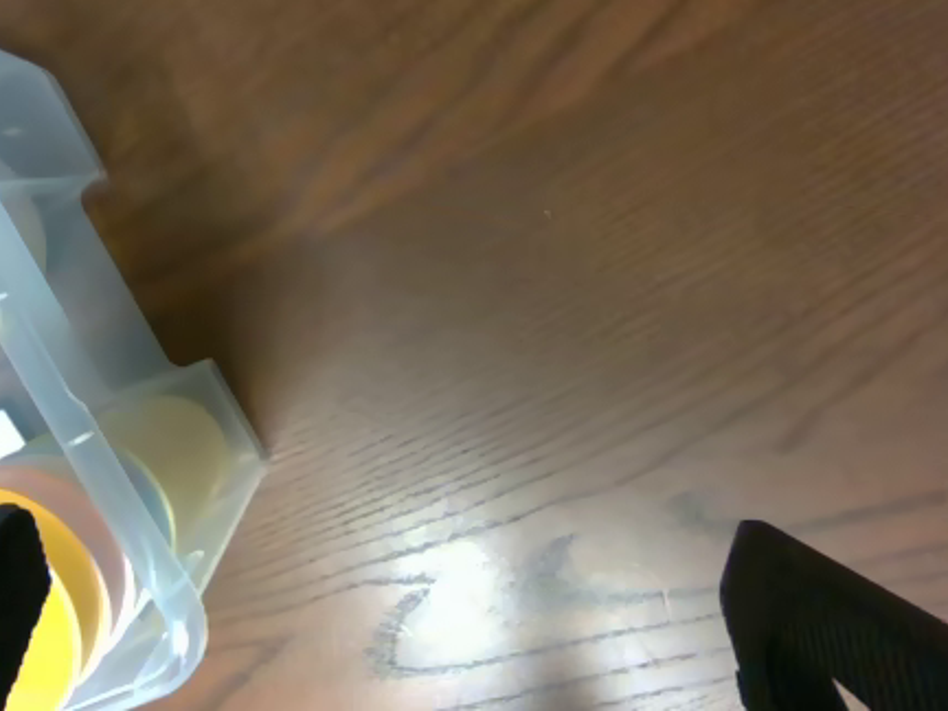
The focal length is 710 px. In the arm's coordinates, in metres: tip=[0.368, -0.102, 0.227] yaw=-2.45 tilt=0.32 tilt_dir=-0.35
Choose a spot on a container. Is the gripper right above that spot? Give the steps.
Container: at (55, 374)
Going straight down, the gripper lands at: (462, 309)
Offset right in the picture ≈ -0.124 m
Offset up in the picture ≈ -0.006 m
Picture right, in the arm's axes = (cos(yaw), sin(yaw)) = (cos(-2.45), sin(-2.45)) = (-0.770, -0.638)
Picture up, in the arm's axes = (-sin(yaw), cos(yaw)) = (0.638, -0.770)
Move = offset right · picture right + offset up · picture up = -0.124 · (-0.770, -0.638) + (-0.006) · (0.638, -0.770) = (0.092, 0.084) m
Target = tip + move = (0.368, -0.102) + (0.092, 0.084) = (0.460, -0.018) m
Length of the move = √(0.092² + 0.084²) = 0.125 m
Lined up (within 0.02 m)? 0.125 ≥ 0.02, so no
